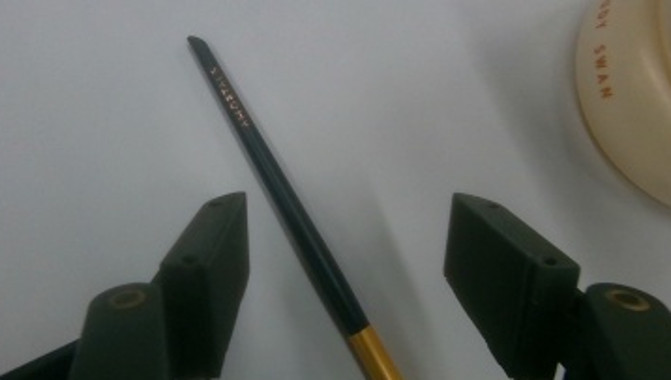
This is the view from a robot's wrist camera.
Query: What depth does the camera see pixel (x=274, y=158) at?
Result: 130 millimetres
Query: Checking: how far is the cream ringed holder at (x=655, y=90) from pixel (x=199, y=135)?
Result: 136 millimetres
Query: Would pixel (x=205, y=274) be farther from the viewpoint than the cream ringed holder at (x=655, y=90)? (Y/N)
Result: N
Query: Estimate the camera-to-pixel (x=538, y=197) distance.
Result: 143 millimetres
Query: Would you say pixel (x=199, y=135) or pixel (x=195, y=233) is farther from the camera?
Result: pixel (x=199, y=135)
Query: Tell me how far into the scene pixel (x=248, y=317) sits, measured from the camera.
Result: 121 millimetres
